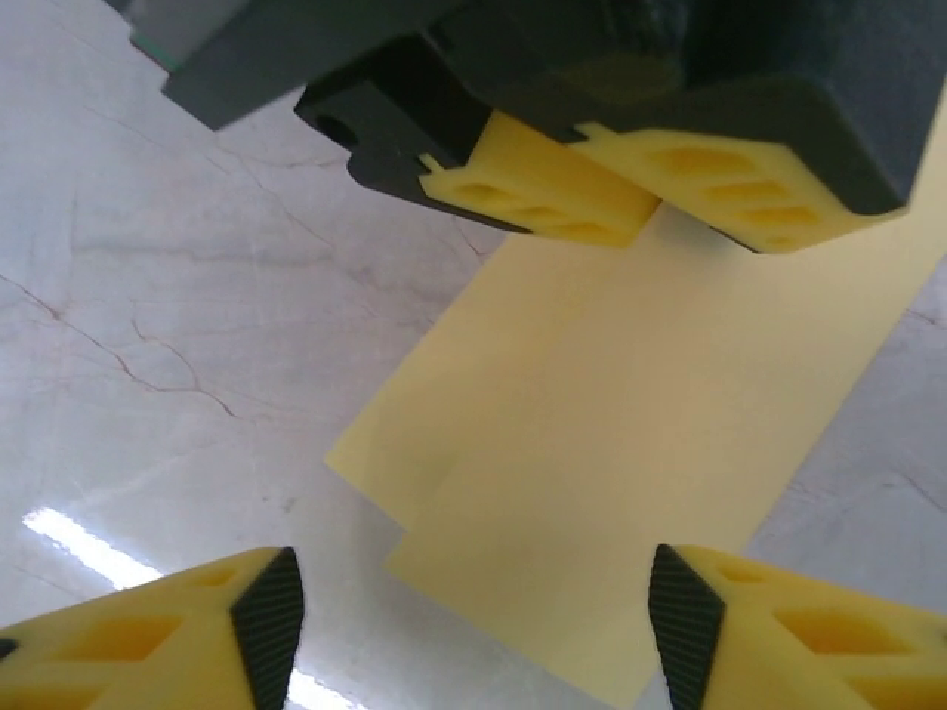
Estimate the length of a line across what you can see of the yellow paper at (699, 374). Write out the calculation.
Actual size ≈ 7.0 cm
Edge pixels: (595, 300), (807, 450)
Size in the image = √((807 − 595)² + (450 − 300)²) = 260 px
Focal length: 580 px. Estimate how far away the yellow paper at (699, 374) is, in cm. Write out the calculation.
Depth = focal length × actual size ÷ size in the image = 580 × 7.0 ÷ 260 = 15.6 cm
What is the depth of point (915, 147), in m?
0.06
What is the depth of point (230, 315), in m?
0.15
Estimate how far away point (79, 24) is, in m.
0.16
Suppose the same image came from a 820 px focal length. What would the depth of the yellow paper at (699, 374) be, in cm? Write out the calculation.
Depth = focal length × actual size ÷ size in the image = 820 × 7.0 ÷ 260 = 22.1 cm
